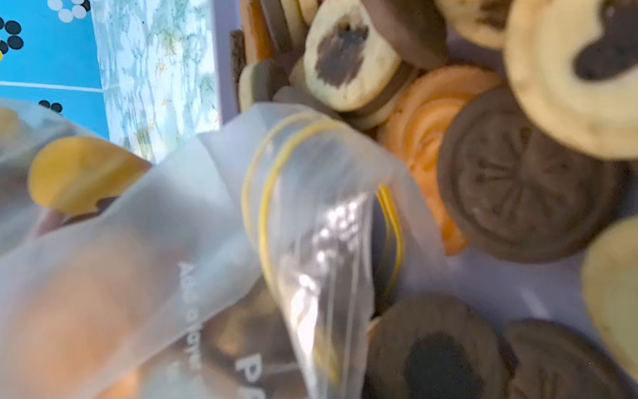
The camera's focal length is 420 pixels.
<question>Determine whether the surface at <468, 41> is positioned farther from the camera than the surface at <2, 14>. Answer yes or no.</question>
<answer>no</answer>
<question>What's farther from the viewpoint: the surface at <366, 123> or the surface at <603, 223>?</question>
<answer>surface at <366, 123></answer>
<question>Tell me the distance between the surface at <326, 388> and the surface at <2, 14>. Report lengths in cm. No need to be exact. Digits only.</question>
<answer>68</answer>
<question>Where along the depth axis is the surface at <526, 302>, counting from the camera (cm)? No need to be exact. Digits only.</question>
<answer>9</answer>
